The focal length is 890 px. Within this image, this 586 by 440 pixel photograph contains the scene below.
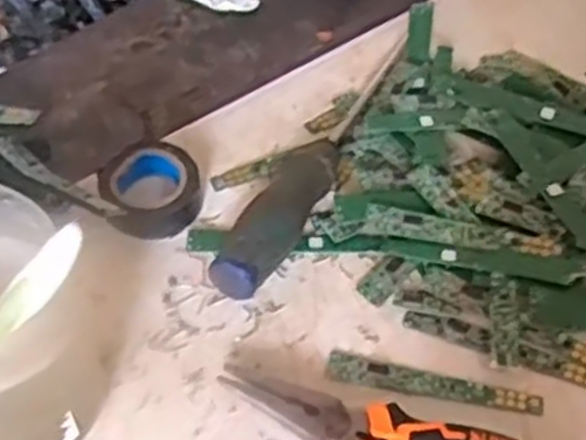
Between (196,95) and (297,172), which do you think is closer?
(297,172)

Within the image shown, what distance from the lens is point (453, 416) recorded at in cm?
39.0

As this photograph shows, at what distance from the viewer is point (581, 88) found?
0.521m

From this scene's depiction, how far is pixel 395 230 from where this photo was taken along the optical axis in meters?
0.448

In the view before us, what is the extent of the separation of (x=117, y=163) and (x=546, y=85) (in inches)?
9.79

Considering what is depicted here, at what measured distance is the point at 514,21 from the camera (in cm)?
56.4

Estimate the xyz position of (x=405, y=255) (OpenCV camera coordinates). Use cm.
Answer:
(5.6, 1.8, 44.4)

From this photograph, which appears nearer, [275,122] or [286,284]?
[286,284]

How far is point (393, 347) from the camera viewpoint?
1.370ft

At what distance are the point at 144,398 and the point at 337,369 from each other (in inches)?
3.51

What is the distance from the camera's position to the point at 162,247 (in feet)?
1.462

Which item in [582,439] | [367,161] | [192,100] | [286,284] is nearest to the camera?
[582,439]

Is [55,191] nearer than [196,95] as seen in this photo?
Yes

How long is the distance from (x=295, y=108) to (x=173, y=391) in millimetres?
194

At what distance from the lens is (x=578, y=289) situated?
0.426 metres

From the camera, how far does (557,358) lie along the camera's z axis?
1.352 feet

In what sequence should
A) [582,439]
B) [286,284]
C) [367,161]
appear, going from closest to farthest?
[582,439], [286,284], [367,161]

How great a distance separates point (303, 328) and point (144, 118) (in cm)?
17.3

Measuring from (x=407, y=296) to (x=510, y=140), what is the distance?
11.0cm

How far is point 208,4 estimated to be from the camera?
22.71 inches

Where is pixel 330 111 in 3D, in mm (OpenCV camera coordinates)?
(21, -60, 511)

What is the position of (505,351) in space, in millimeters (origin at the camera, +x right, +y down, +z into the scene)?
(99, 61, 411)

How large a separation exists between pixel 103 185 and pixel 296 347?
0.130 meters
